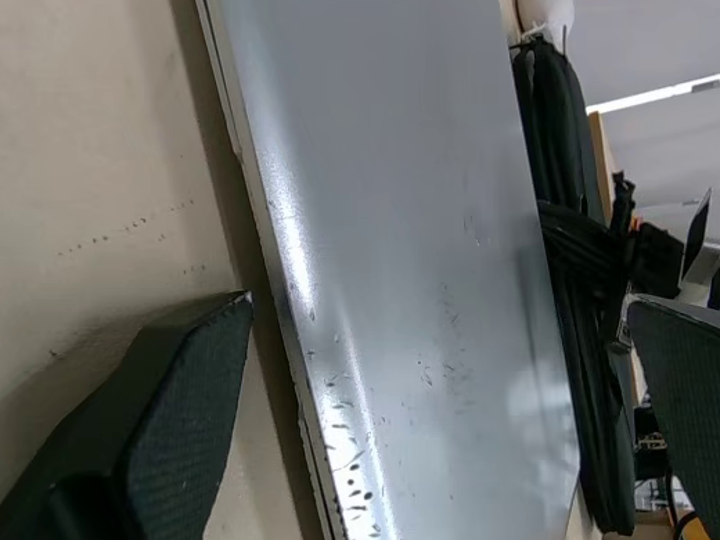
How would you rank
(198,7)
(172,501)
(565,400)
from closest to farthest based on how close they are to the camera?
(172,501) → (198,7) → (565,400)

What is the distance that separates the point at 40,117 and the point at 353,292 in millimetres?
60

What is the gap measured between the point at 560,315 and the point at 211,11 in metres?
0.269

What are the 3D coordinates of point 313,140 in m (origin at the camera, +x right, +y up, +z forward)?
(-0.009, 0.025, 0.105)

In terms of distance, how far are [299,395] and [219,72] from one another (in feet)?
0.196

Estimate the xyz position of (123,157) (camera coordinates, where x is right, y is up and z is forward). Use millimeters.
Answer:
(-36, 17, 85)

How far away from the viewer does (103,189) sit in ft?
0.267

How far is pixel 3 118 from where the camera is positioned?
75 mm

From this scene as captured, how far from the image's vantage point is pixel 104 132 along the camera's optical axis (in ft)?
0.273

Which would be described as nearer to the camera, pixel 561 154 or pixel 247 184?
pixel 247 184

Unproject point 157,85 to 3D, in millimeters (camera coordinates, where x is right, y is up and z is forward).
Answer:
(-34, 31, 91)

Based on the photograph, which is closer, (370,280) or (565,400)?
(370,280)

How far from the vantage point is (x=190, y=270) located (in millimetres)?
93

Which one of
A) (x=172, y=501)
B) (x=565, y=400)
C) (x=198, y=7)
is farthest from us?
(x=565, y=400)

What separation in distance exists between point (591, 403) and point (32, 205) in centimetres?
33.0

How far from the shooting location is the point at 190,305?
0.296ft

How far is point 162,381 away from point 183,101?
0.168 feet

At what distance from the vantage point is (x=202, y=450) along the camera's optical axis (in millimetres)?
78

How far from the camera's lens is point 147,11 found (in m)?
0.091

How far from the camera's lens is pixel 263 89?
99mm

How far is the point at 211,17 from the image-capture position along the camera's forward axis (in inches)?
3.75
